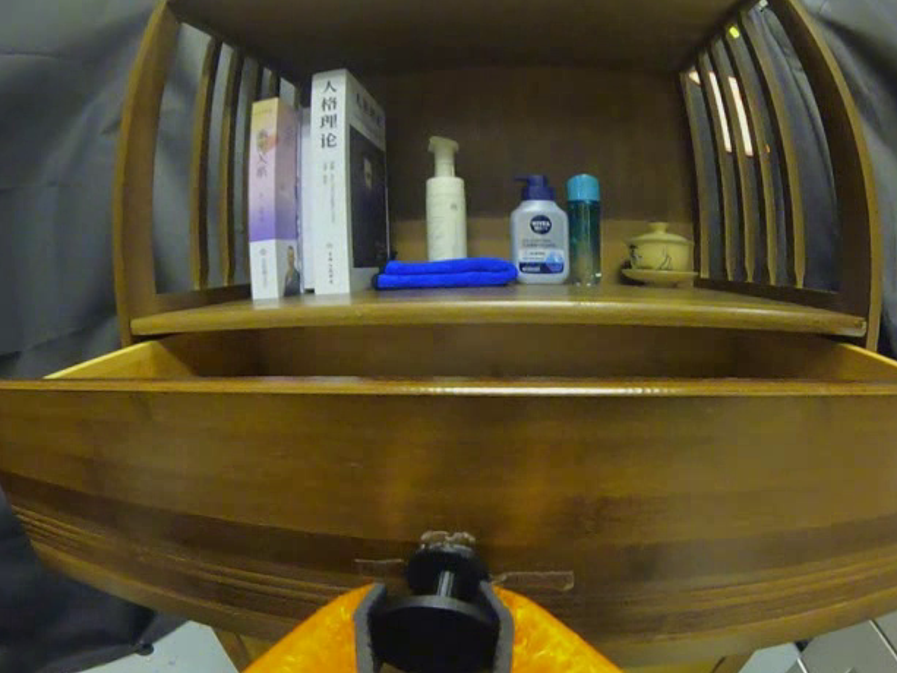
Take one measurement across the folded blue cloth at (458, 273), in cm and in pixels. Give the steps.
Physical size ≈ 13.7 cm
Edges: (375, 276), (518, 271)
Size in pixels = √((518 - 375)² + (276 - 271)²) = 143 px
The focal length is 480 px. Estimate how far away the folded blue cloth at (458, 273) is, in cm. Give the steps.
Distance from the camera = focal length · physical size / size in pixels = 480 · 13.7 / 143 = 46.0 cm
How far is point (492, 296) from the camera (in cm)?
32.0
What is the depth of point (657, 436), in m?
0.141
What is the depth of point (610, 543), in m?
0.157
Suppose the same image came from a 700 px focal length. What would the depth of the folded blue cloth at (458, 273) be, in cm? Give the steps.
Distance from the camera = focal length · physical size / size in pixels = 700 · 13.7 / 143 = 67.1 cm
